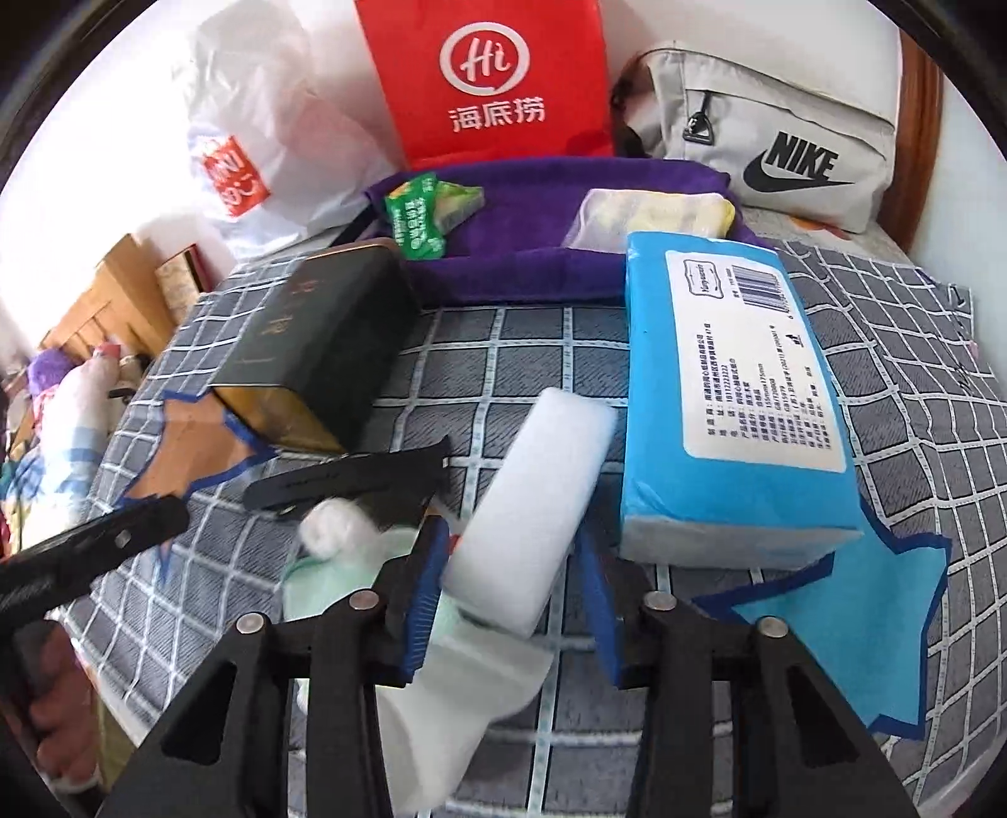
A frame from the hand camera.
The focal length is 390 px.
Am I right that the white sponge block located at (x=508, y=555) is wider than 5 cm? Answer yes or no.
no
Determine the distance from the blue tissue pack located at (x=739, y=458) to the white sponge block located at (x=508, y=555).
7.5 cm
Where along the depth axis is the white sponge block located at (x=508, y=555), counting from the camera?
10.6 cm
